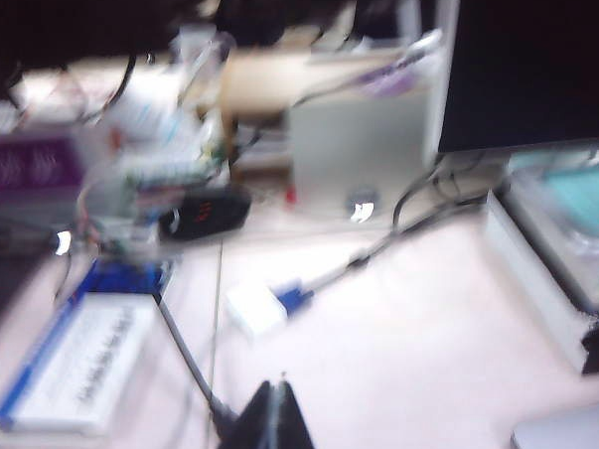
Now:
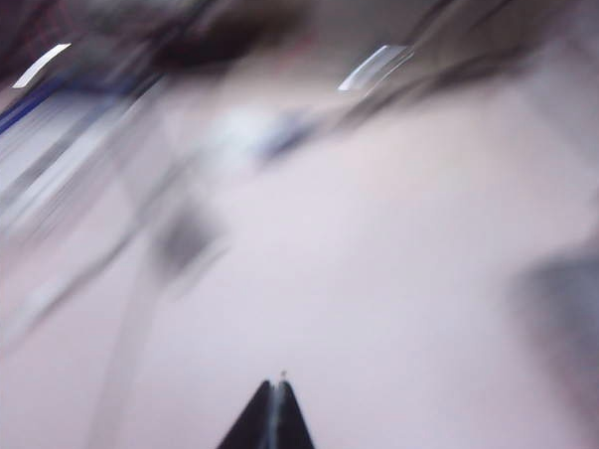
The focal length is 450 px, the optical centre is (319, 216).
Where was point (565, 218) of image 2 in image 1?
[551, 357]
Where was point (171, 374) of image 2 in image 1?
out of view
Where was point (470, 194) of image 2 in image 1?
[468, 334]
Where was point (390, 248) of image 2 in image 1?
[401, 407]
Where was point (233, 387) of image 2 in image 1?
out of view
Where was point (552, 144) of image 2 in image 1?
[538, 279]
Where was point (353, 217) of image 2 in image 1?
[368, 372]
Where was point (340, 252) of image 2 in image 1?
[359, 416]
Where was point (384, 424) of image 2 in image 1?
out of view
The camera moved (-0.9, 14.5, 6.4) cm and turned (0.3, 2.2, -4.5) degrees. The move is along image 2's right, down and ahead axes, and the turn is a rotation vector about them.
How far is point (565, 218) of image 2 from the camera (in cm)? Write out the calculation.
Match in image 1: (551, 357)
Lens distortion: small
Without the rotation = (551, 357) rotated by (-0.3, -2.2, 4.5) degrees = (518, 374)
Disparity in y = 374 - 218 = 156 px
Pixels from centre = 374 - 216 = 158 px
Depth = (focal length * move down - pixels from centre * move ahead) / disparity = (450 * 14.5 - 158 * 6.4) / 156 = (6525 - 1011.2) / 156 = 5513.8 / 156 = 35.3 cm
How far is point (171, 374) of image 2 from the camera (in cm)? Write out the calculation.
Match in image 1: out of view, so can't triangulate
Depth ~ 23.6 cm
